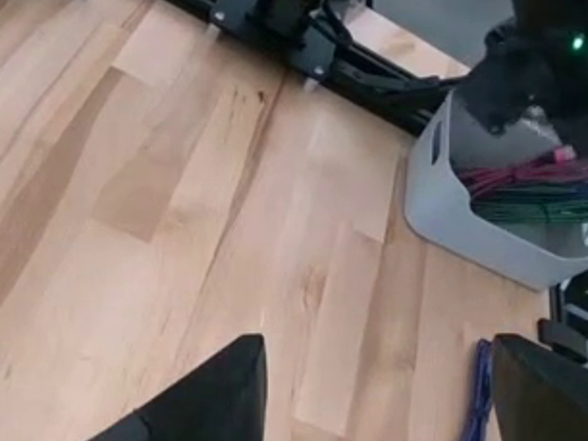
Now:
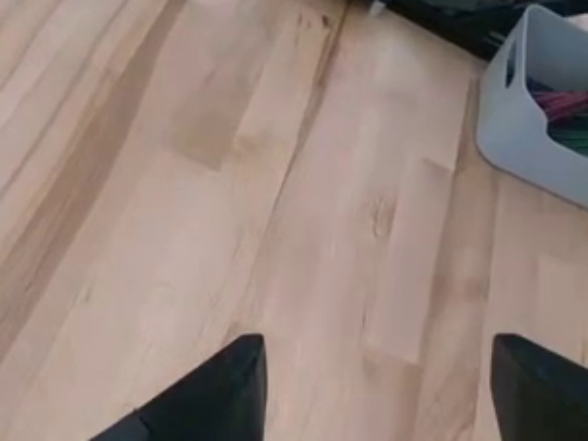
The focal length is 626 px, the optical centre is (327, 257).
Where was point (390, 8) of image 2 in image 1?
[323, 85]
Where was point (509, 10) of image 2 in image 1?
[435, 91]
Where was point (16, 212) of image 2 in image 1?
out of view
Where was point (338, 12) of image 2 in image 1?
[273, 87]
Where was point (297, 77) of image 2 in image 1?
[232, 151]
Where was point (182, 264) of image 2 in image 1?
[108, 338]
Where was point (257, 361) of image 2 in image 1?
on the gripper
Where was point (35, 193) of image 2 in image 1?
out of view
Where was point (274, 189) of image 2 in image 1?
[206, 261]
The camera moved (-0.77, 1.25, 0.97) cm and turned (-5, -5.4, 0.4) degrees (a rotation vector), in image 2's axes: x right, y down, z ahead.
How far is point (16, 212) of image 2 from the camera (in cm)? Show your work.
In image 1: out of view, so can't triangulate
Depth by eye ≈ 38.0 cm
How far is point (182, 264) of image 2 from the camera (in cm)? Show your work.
In image 1: (108, 338)
Lens distortion: small
Without the rotation = (108, 338) rotated by (5, 5.4, -0.4) degrees = (174, 283)
Shift in y = 283 − 264 = 19 px
Pixels from centre = 283 − 257 = 26 px
Depth = (focal length × move down − pixels from centre × move ahead) ÷ shift = (626 × 1.25 − 26 × 0.97) ÷ 19 = (782.5 − 25.22) ÷ 19 = 757.28 ÷ 19 = 39.9 cm
